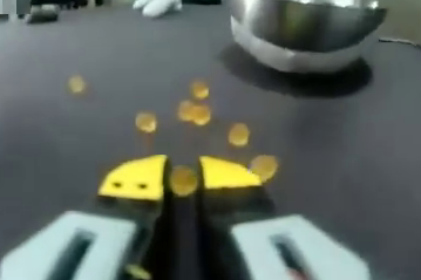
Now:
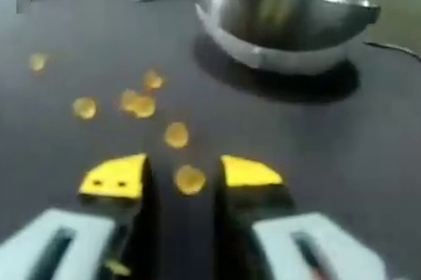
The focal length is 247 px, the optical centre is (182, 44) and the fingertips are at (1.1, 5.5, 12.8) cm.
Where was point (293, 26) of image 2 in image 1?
[316, 30]
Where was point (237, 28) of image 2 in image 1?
[270, 36]
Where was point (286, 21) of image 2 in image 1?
[309, 27]
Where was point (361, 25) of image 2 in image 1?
[372, 25]
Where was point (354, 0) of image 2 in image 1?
[364, 3]
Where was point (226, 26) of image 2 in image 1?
[262, 34]
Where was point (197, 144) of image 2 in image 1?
[253, 144]
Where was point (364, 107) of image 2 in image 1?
[378, 100]
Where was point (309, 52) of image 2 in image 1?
[330, 53]
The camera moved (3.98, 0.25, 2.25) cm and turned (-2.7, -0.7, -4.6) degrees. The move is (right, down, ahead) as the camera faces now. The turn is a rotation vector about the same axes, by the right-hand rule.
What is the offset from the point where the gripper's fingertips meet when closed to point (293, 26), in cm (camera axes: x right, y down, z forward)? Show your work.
Same point in image 1: (316, 30)
Lens distortion: too large to triangulate
Estimated depth ≈ 16.0 cm
Right of the camera ≈ 7.8 cm
Down from the camera ≈ -1.3 cm
From the fingertips = (right, down, depth) - fingertips = (7.8, -1.3, 16.0) - (1.1, 5.5, 12.8) = (6.7, -6.8, 3.2) cm
Is that point where the fingertips would close? no
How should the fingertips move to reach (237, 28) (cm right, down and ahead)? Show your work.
Same point in image 1: (270, 36)
Lens distortion: too large to triangulate
Estimated depth ≈ 19.0 cm
Right of the camera = (x - centre x) × depth / focal length = (237 - 182) × 19.0 / 247 = 4.2 cm
Down from the camera = (y - centre y) × depth / focal length = (28 - 44) × 19.0 / 247 = -1.2 cm
From the fingertips = (right, down, depth) - fingertips = (4.2, -1.2, 19.0) - (1.1, 5.5, 12.8) = (3.1, -6.7, 6.2) cm
Is that point where the fingertips would close? no
